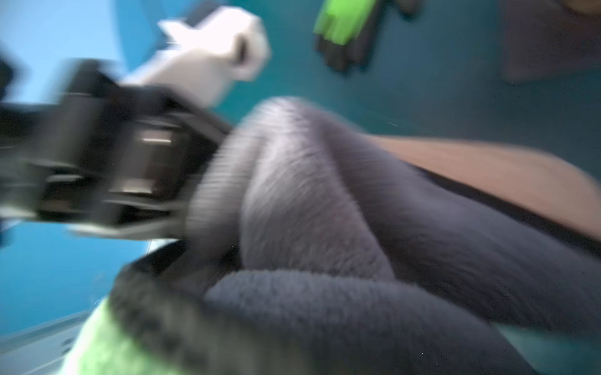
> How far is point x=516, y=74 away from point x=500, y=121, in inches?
approximately 1.9 in
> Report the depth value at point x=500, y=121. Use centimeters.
approximately 22.7 cm
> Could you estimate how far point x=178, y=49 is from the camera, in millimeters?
approximately 124 mm
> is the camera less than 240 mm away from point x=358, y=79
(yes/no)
no
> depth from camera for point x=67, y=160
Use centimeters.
approximately 7.0 cm
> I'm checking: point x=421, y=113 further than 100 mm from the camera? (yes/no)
yes
